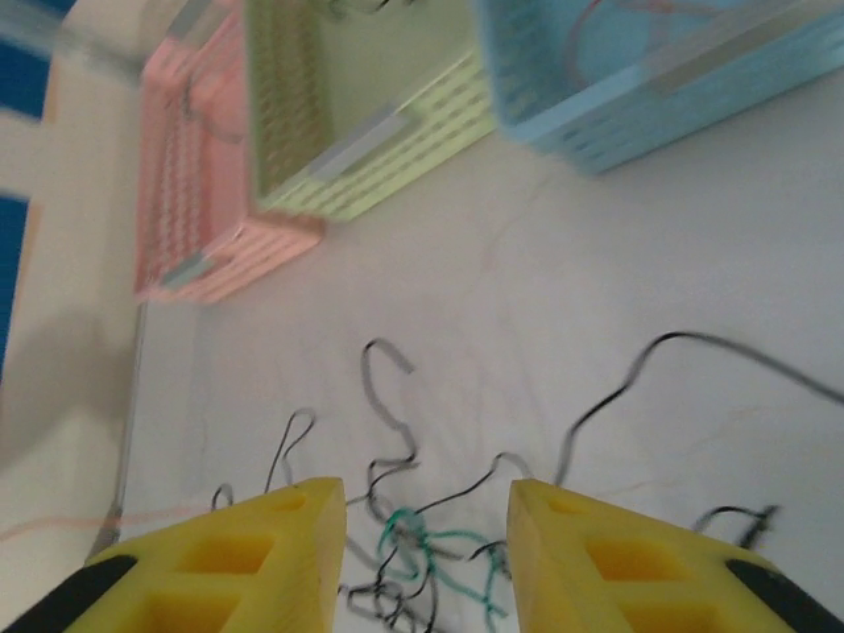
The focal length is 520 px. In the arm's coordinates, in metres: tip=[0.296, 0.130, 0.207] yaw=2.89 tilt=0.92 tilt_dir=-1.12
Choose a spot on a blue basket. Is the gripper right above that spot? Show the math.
Blue basket: at (725, 62)
Spot straight below the gripper: (697, 452)
Offset right in the image ≈ 0.039 m
Offset up in the image ≈ 0.143 m
Image right, in the arm's axes = (cos(yaw), sin(yaw)) = (cos(2.89), sin(2.89)) = (-0.969, 0.249)
Image up, in the arm's axes = (-sin(yaw), cos(yaw)) = (-0.249, -0.969)
Move = offset right × image right + offset up × image up = 0.039 × (-0.969, 0.249) + 0.143 × (-0.249, -0.969) = (-0.073, -0.129) m
New position = tip + move = (0.296, 0.130) + (-0.073, -0.129) = (0.223, 0.001) m
Distance to move = √((-0.073)² + (-0.129)²) = 0.148 m
Lined up (within 0.02 m)? 0.148 ≥ 0.02, so no
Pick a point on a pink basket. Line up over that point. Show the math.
Pink basket: at (230, 249)
Spot straight below the gripper: (697, 452)
Offset right in the image ≈ -0.321 m
Offset up in the image ≈ 0.149 m
Image right, in the arm's axes = (cos(yaw), sin(yaw)) = (cos(2.89), sin(2.89)) = (-0.969, 0.249)
Image up, in the arm's axes = (-sin(yaw), cos(yaw)) = (-0.249, -0.969)
Move = offset right × image right + offset up × image up = -0.321 × (-0.969, 0.249) + 0.149 × (-0.249, -0.969) = (0.274, -0.224) m
New position = tip + move = (0.296, 0.130) + (0.274, -0.224) = (0.570, -0.094) m
Distance to move = √(0.274² + (-0.224)²) = 0.354 m
Lined up already (within 0.02 m)? 0.354 ≥ 0.02, so no
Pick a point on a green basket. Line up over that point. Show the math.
Green basket: at (364, 99)
Spot straight below the gripper: (697, 452)
Offset right in the image ≈ -0.229 m
Offset up in the image ≈ 0.277 m
Image right, in the arm's axes = (cos(yaw), sin(yaw)) = (cos(2.89), sin(2.89)) = (-0.969, 0.249)
Image up, in the arm's axes = (-sin(yaw), cos(yaw)) = (-0.249, -0.969)
Move = offset right × image right + offset up × image up = -0.229 × (-0.969, 0.249) + 0.277 × (-0.249, -0.969) = (0.153, -0.325) m
New position = tip + move = (0.296, 0.130) + (0.153, -0.325) = (0.449, -0.195) m
Distance to move = √(0.153² + (-0.325)²) = 0.359 m
Lined up already (within 0.02 m)? 0.359 ≥ 0.02, so no
